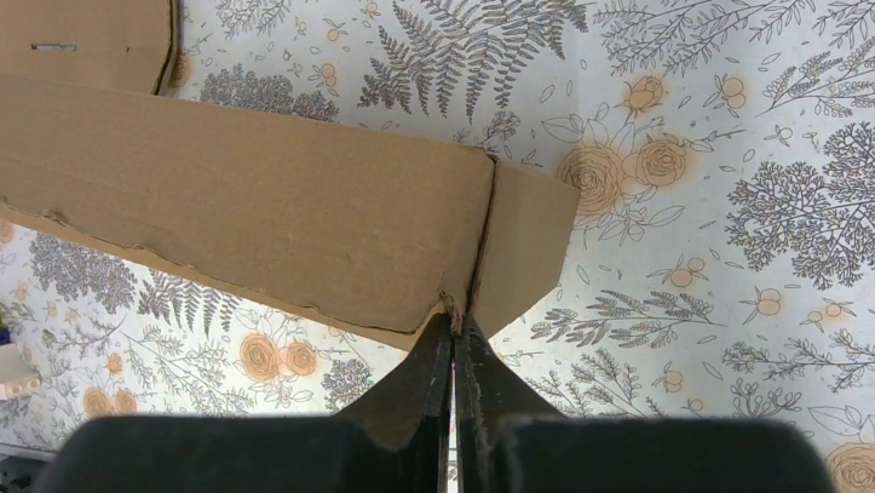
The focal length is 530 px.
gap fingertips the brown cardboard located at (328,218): 4.7 centimetres
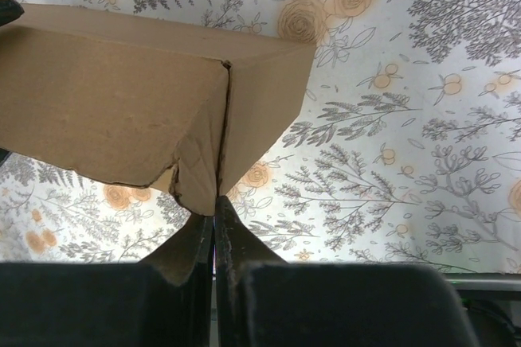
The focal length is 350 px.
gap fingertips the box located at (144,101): 5.6 centimetres
